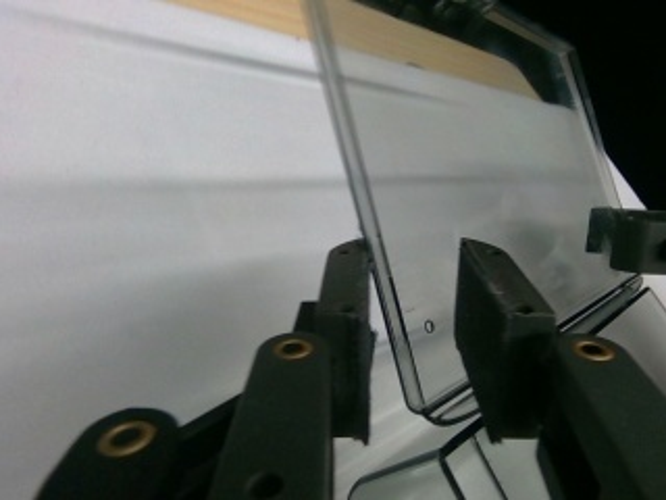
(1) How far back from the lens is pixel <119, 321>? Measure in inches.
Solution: 4.6 in.
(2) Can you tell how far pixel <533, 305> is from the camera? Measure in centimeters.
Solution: 7.6 cm.
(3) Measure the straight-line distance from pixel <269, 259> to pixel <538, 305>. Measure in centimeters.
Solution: 9.5 cm.
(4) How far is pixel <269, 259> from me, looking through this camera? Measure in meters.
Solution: 0.152 m.
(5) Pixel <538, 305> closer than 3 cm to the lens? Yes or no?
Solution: No.
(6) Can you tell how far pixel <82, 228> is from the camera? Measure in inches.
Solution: 4.9 in.
